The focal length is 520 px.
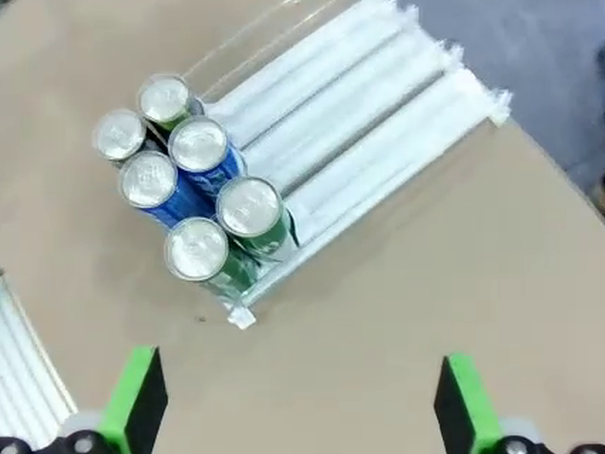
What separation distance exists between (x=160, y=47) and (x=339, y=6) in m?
0.240

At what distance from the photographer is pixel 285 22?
0.613 meters

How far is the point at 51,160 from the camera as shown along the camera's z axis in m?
0.610

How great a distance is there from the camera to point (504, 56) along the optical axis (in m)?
1.543

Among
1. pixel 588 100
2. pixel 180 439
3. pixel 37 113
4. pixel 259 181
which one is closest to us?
pixel 259 181

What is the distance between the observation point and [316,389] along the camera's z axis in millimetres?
503

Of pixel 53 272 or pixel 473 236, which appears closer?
pixel 473 236

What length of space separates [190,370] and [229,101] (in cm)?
31.0

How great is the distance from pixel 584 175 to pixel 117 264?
1.403 metres

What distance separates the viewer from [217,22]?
2.055 ft

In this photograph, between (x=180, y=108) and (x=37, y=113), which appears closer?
(x=180, y=108)

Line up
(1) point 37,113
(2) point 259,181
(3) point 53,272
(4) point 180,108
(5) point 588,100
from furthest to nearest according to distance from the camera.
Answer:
1. (5) point 588,100
2. (1) point 37,113
3. (3) point 53,272
4. (4) point 180,108
5. (2) point 259,181

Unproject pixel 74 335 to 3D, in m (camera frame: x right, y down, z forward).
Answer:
(-0.265, 0.127, 0.549)

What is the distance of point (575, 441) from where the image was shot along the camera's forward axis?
453mm

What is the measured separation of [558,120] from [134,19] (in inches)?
52.72

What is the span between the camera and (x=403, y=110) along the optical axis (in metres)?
0.559

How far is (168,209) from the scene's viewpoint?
0.436 meters

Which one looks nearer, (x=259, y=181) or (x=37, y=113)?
(x=259, y=181)

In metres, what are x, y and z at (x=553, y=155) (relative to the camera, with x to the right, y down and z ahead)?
(0.777, -0.218, 1.449)

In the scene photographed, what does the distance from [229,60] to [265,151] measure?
0.451 feet

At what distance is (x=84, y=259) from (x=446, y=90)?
0.466 m

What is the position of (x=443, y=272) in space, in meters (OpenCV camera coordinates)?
(0.146, 0.047, 0.515)

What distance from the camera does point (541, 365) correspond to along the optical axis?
1.570ft
